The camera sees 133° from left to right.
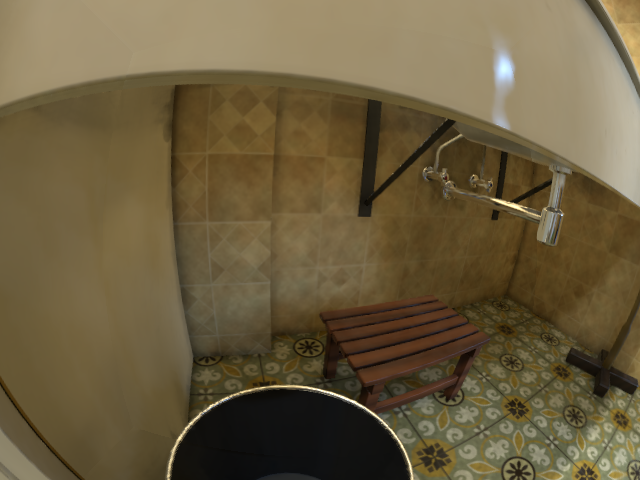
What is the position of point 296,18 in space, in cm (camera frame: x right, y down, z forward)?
(-0.8, -7.6, 7.3)

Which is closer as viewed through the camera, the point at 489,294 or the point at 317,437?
the point at 317,437

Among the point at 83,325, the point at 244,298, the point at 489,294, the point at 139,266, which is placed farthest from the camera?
the point at 489,294

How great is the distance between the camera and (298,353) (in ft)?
2.466

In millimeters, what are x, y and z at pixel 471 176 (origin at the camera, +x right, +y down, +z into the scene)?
(530, -222, 851)

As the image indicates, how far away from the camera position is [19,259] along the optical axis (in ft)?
0.316

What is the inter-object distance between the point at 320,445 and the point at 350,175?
630mm

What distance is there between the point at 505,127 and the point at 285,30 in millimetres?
115

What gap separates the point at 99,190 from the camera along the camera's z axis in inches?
8.39

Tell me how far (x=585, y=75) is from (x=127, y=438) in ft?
1.863

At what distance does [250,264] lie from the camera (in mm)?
645

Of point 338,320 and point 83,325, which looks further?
point 338,320

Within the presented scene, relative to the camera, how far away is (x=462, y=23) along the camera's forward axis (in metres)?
0.089

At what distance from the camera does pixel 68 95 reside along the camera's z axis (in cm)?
6.4

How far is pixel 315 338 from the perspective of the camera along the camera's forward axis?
82.7 centimetres

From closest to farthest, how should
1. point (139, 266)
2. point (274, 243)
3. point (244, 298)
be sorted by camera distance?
point (139, 266), point (244, 298), point (274, 243)

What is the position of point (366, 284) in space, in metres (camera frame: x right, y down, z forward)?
(0.147, 0.141, 0.858)

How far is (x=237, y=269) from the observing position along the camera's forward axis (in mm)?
639

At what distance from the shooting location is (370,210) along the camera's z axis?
77.3 centimetres

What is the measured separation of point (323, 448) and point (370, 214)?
1.976ft

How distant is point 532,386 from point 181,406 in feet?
3.066

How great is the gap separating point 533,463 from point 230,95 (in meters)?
1.063
